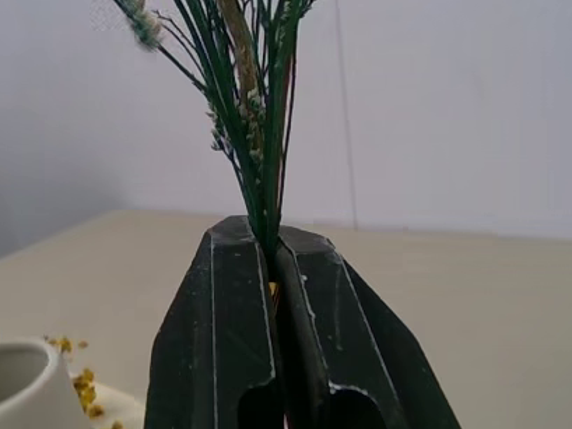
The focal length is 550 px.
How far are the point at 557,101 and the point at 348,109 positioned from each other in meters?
0.214

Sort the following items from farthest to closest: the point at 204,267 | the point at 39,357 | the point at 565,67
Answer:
the point at 565,67, the point at 39,357, the point at 204,267

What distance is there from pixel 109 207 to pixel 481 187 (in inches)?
23.02

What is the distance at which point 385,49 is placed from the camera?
0.623 meters

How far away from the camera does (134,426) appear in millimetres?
370

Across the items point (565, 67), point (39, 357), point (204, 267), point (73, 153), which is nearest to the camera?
point (204, 267)

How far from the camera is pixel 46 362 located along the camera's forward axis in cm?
22.0

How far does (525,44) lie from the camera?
1.837 ft

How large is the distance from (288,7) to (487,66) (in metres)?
0.543

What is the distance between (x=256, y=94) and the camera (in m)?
0.090

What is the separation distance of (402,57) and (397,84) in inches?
1.16

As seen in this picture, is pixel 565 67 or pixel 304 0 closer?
pixel 304 0

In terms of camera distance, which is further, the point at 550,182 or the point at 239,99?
the point at 550,182

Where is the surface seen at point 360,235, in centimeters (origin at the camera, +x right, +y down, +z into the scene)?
(9.0, 2.5, 70.4)

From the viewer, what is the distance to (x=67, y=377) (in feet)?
0.699

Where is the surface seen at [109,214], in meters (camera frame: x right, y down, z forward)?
(-0.299, 0.000, 0.918)

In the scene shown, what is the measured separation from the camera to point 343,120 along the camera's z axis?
67.6 cm

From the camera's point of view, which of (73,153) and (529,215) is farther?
(73,153)

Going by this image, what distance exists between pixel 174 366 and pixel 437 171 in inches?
24.17

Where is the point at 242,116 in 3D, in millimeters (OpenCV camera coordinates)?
(-7, -16, 89)

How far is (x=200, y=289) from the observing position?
72 mm

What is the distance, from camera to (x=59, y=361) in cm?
21.2

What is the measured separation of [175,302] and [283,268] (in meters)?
0.017
